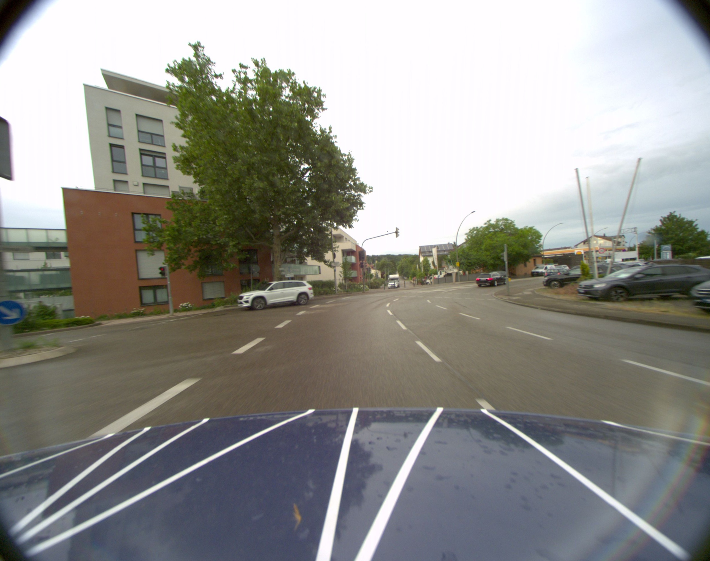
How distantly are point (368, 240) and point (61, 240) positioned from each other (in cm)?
2302

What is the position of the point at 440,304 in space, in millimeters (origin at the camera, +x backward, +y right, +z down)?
(-14869, 5039, 1242)

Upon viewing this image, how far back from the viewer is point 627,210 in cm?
1334

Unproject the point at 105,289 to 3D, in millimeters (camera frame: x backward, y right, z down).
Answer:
(-18261, -18357, 424)

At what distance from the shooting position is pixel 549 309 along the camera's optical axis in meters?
10.7

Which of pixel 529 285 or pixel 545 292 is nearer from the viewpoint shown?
pixel 545 292

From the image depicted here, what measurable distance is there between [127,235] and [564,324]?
26.9m

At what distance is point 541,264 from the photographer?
45.9m

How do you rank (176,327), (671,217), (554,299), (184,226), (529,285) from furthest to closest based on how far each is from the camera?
1. (671,217)
2. (529,285)
3. (184,226)
4. (554,299)
5. (176,327)

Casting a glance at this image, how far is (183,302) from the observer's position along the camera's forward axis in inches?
819

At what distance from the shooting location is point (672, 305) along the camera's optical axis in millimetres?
9920

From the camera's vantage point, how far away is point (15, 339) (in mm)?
11005

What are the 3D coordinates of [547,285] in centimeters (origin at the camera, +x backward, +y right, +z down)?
(-1846, 1414, 17)

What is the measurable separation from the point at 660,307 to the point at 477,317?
226 inches

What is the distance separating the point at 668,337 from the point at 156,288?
90.6 feet

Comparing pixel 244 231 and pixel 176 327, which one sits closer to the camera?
pixel 176 327

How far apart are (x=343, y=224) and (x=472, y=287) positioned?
17.1 metres

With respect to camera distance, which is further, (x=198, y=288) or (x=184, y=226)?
(x=198, y=288)

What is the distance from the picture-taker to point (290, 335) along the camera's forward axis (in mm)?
7858

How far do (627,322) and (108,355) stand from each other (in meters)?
14.6

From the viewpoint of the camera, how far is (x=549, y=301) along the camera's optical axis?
13.0 meters

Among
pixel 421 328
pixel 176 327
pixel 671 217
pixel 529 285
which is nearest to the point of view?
pixel 421 328

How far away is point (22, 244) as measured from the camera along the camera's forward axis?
16.7m
